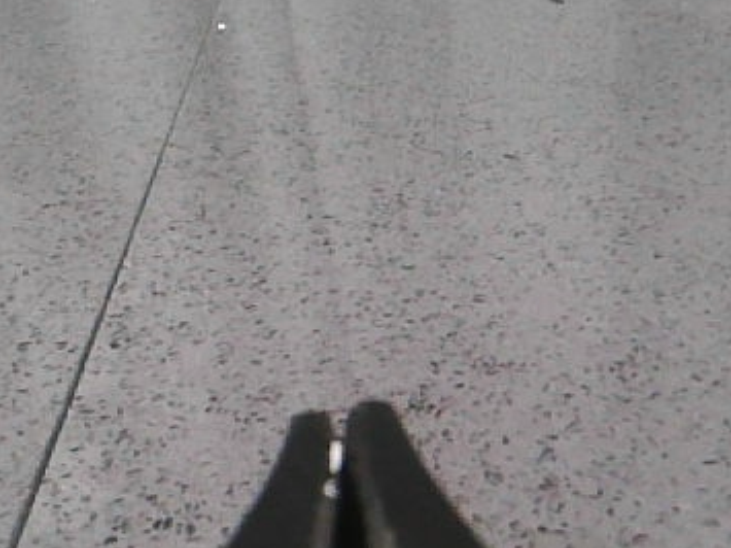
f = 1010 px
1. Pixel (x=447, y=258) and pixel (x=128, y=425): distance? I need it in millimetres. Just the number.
104
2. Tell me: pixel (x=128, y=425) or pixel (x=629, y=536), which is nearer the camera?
pixel (x=629, y=536)
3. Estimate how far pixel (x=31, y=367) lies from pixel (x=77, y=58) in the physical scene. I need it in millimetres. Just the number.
234
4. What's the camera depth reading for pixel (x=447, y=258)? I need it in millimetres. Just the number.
292
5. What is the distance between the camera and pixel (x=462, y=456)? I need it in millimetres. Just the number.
223
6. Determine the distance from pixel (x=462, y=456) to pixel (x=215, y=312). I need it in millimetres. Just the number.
85
